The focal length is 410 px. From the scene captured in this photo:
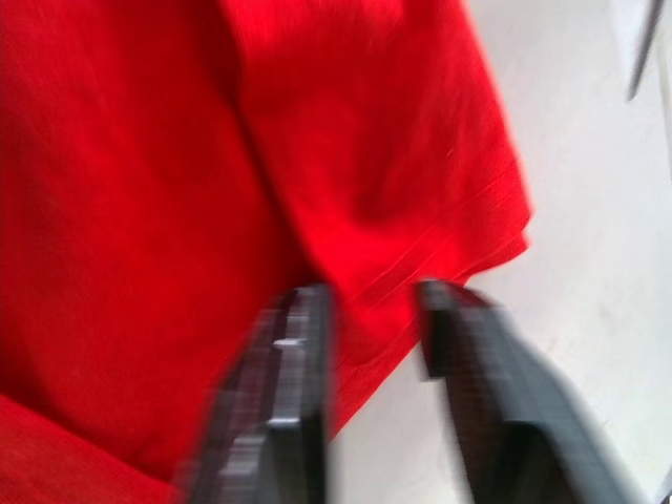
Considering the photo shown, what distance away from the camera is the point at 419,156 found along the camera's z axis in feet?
0.353

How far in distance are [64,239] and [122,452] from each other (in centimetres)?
4.7

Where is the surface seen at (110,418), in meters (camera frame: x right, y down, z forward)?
(-0.046, 0.034, 0.082)

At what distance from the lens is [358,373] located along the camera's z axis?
0.111 metres

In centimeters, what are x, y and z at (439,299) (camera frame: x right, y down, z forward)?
(2.1, 1.1, 8.5)

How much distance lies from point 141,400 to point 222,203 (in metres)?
0.044

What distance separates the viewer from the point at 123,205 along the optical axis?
0.247ft

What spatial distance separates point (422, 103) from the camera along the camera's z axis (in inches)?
3.98

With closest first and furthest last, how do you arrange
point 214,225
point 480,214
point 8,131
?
point 8,131
point 214,225
point 480,214

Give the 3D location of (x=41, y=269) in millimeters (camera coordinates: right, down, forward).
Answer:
(-51, 4, 71)

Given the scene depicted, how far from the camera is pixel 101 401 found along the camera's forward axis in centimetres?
8.1

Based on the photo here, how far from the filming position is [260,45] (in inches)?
2.89

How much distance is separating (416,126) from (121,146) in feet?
0.220

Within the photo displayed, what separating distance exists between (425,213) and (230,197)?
55 mm

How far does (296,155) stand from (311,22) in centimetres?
2.6

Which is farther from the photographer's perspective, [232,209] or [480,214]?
[480,214]

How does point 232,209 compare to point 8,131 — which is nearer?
point 8,131

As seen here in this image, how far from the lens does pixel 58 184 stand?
6.8cm

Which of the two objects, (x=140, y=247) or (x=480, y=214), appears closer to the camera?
(x=140, y=247)

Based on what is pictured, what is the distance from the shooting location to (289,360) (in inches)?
2.66

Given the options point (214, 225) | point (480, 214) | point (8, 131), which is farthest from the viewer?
point (480, 214)

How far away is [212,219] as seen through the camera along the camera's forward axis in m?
0.086
